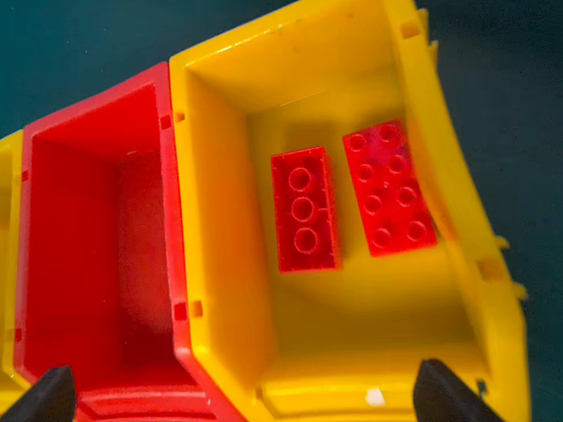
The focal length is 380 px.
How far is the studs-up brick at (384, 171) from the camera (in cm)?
18.6
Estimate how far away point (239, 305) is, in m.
0.181
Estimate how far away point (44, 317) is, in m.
0.220
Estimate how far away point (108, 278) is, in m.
0.263
